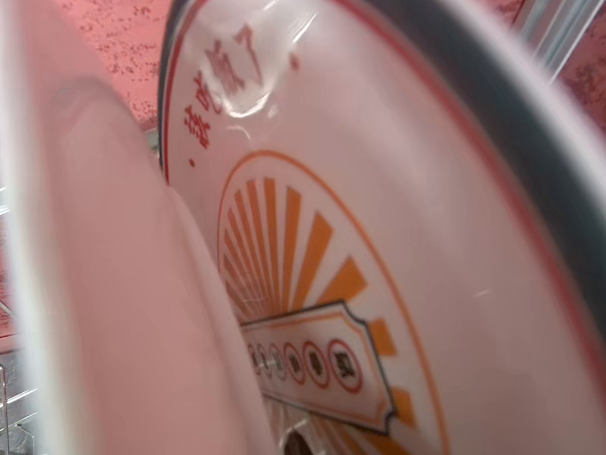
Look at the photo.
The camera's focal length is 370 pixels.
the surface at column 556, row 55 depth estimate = 32.8 centimetres
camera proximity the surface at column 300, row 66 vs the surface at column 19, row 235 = the surface at column 19, row 235
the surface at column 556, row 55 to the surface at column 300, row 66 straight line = 32.7 centimetres
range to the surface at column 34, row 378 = 4.7 centimetres
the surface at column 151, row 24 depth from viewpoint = 22.5 centimetres
